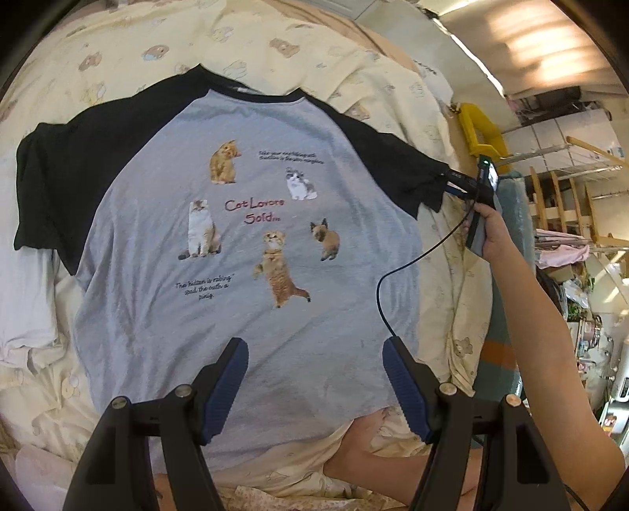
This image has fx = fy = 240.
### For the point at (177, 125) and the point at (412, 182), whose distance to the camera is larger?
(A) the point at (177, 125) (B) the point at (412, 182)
B

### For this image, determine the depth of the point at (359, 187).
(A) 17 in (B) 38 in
A

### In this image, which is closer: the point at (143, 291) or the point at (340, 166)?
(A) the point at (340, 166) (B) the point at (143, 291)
B

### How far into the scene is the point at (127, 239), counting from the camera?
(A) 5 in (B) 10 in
B

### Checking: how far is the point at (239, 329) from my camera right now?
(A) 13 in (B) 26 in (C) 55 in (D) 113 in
A

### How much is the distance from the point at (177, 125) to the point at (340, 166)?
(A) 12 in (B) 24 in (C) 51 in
A

